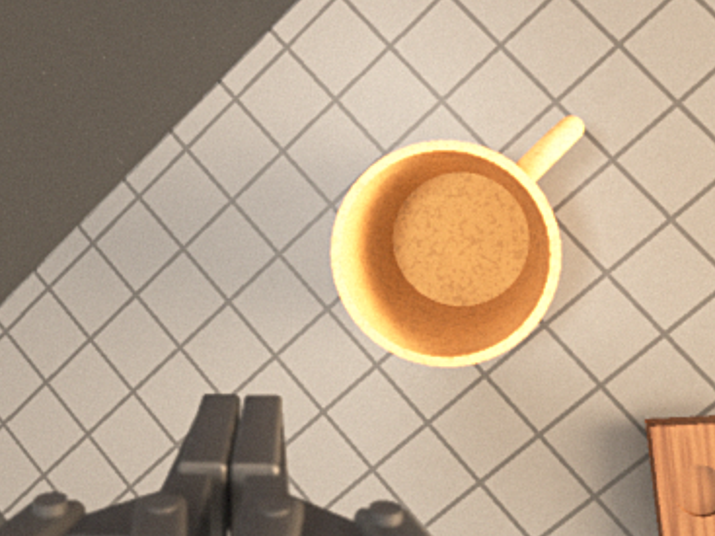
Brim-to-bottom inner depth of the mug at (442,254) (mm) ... 104
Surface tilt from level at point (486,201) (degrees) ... 0
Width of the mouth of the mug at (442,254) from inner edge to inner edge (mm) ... 76
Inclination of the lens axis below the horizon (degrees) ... 79
